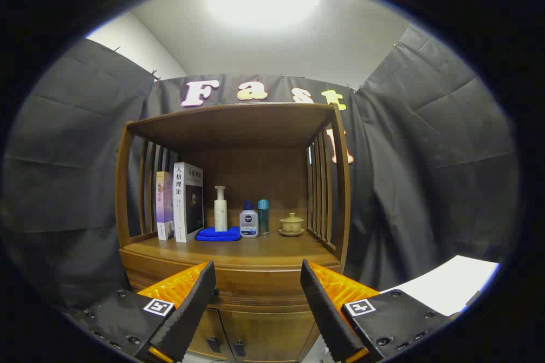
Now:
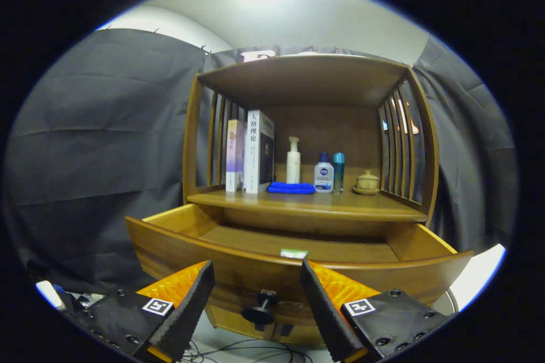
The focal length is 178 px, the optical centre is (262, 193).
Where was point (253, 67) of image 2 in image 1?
[182, 118]
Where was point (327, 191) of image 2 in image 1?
[253, 235]
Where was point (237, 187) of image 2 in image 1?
[168, 236]
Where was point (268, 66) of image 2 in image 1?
[197, 116]
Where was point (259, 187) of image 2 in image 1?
[187, 237]
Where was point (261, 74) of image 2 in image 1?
[190, 123]
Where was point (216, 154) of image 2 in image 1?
[147, 202]
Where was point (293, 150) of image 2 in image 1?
[220, 198]
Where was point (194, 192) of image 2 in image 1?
[128, 241]
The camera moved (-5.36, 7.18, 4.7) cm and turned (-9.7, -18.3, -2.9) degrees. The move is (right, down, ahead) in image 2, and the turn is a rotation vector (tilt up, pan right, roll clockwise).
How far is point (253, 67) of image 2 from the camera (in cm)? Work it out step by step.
Same point in image 1: (182, 118)
Lens distortion: too large to triangulate
Depth by eye ~ 33.8 cm
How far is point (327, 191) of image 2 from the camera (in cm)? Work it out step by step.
Same point in image 1: (253, 235)
Lens distortion: too large to triangulate
Depth by eye ~ 51.2 cm
